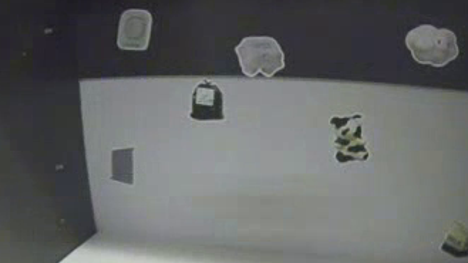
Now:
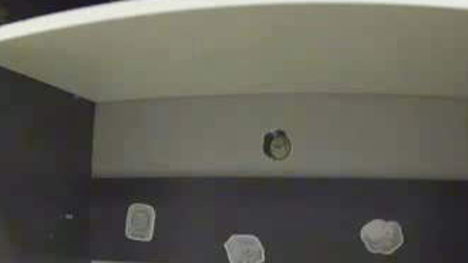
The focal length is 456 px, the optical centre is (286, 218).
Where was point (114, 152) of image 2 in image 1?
out of view
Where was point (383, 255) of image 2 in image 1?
[432, 67]
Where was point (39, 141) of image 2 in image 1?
out of view
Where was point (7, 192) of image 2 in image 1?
out of view
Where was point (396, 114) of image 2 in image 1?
out of view
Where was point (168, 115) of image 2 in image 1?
out of view
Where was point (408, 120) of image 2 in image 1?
out of view
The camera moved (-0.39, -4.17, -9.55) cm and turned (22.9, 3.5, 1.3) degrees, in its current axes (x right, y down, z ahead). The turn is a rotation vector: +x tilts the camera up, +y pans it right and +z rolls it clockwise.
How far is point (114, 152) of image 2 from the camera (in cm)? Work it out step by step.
Match in image 1: out of view, so can't triangulate
Estimated depth: about 56.3 cm
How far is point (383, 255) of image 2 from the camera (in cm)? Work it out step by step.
Match in image 1: (432, 67)
Lens distortion: too large to triangulate
Estimated depth: about 53.5 cm
